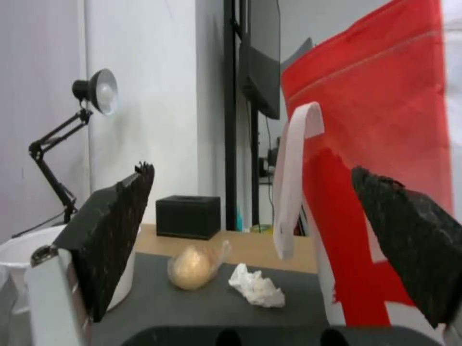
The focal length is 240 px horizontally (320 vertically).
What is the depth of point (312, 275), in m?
0.521
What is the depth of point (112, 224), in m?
0.084
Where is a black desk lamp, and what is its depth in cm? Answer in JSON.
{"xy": [98, 90], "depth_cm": 81.0}
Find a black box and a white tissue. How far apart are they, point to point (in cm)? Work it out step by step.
Black box: pixel (185, 216), depth ≈ 78.6 cm
White tissue: pixel (259, 290), depth ≈ 43.2 cm
Difference in the image plane ≈ 21.2 cm
Depth difference = 78.6 − 43.2 = 35.4 cm
Total distance = √(difference in the image plane² + depth difference²) = √(21.2² + 35.4²) = 41.3 cm
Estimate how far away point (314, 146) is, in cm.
22.3
